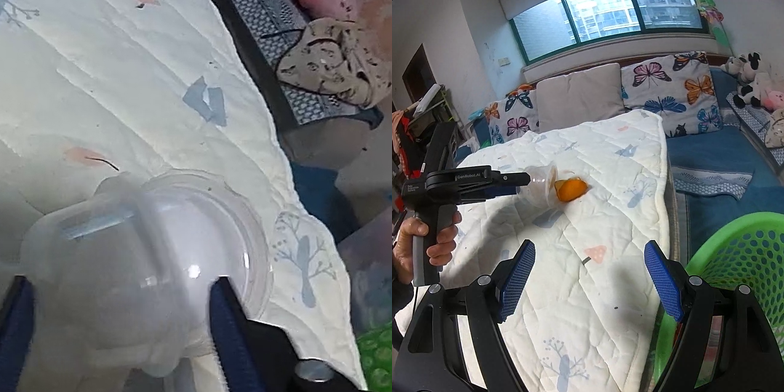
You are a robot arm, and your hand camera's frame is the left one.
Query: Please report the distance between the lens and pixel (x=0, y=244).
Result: Close to 15.4 cm.
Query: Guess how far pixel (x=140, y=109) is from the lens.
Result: Around 24.7 cm.
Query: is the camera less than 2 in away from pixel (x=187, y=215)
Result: no
